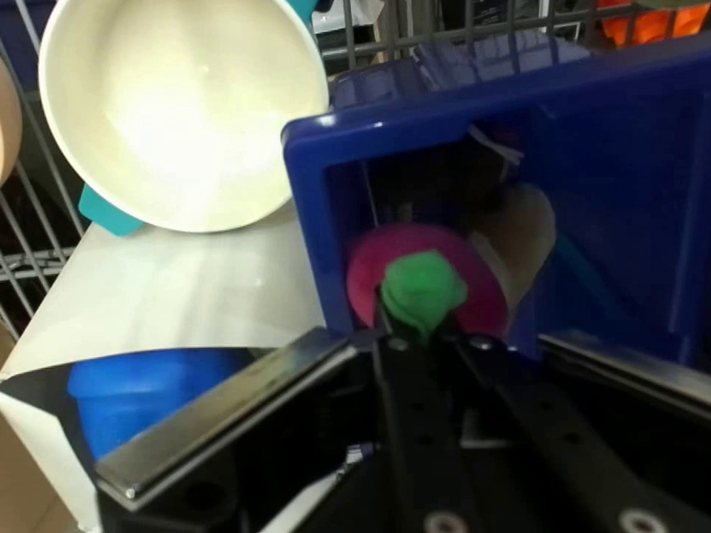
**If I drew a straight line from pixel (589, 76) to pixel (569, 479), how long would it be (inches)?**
4.8 in.

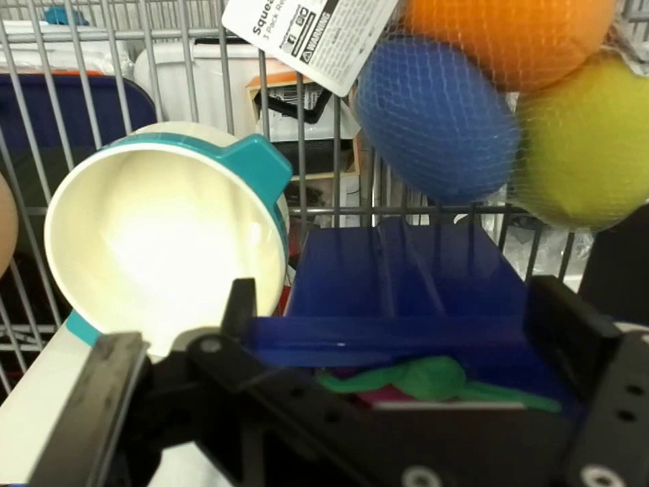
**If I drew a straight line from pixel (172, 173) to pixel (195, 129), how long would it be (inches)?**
1.8 in.

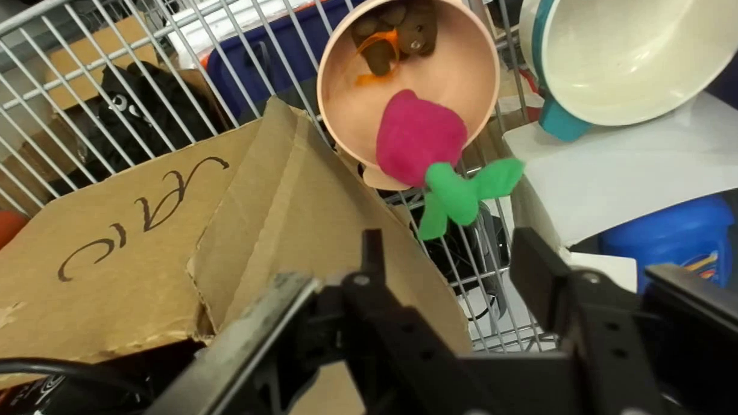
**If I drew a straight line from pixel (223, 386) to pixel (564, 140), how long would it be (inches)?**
12.0 in.

